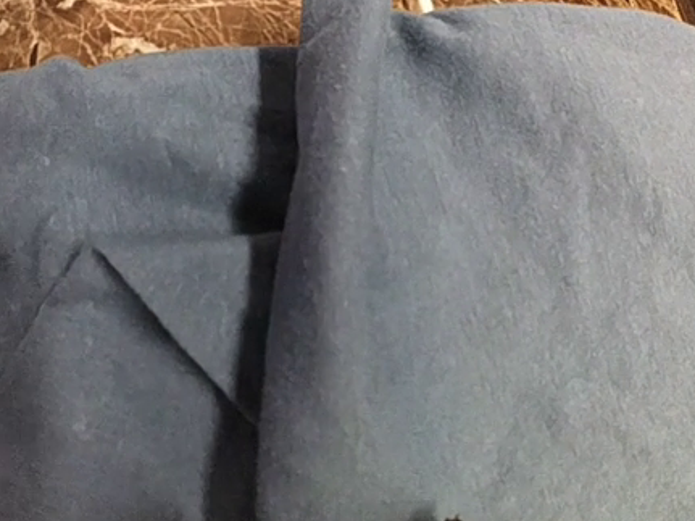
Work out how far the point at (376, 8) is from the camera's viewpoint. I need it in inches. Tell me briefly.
Approximately 4.3 inches.
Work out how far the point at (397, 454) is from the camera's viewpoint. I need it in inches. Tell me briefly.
Approximately 3.8 inches.
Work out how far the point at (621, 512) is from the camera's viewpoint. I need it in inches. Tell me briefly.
Approximately 3.9 inches.
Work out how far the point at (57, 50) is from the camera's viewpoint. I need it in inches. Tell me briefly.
Approximately 5.3 inches.
